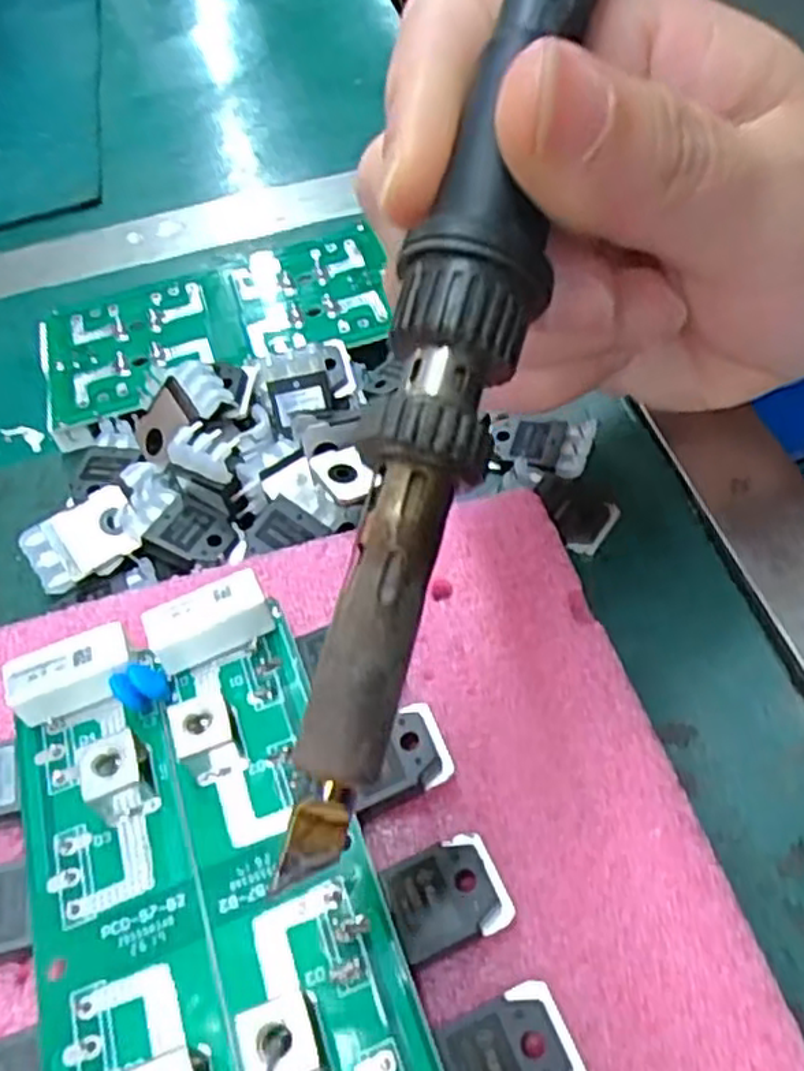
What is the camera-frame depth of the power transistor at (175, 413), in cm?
20.9
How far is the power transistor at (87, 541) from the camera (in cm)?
20.0
